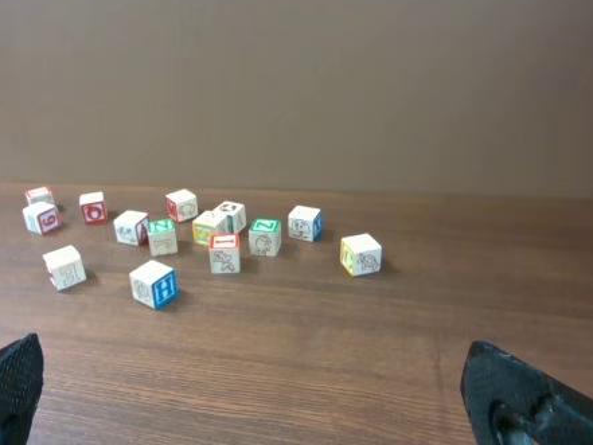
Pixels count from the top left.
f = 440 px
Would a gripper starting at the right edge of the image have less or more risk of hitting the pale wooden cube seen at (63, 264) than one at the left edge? Less
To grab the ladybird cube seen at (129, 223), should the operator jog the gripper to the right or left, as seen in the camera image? Left
